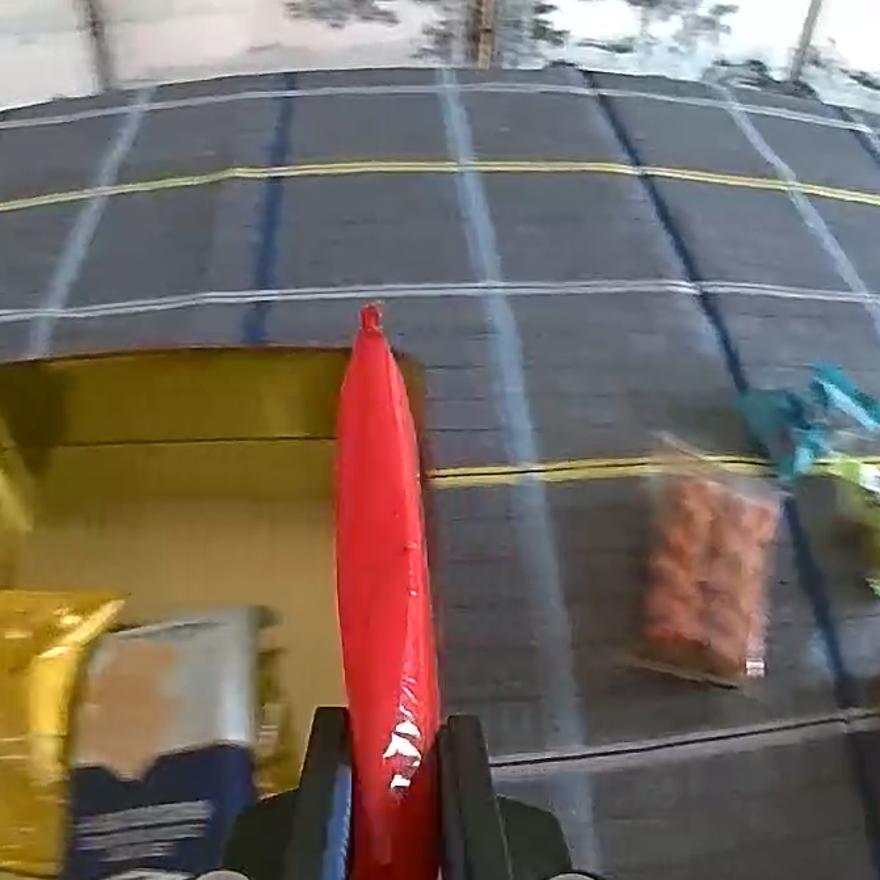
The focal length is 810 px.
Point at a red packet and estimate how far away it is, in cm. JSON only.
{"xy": [386, 594], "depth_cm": 12.0}
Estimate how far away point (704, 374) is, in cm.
32.7
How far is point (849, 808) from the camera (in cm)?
22.3
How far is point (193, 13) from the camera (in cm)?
82.7
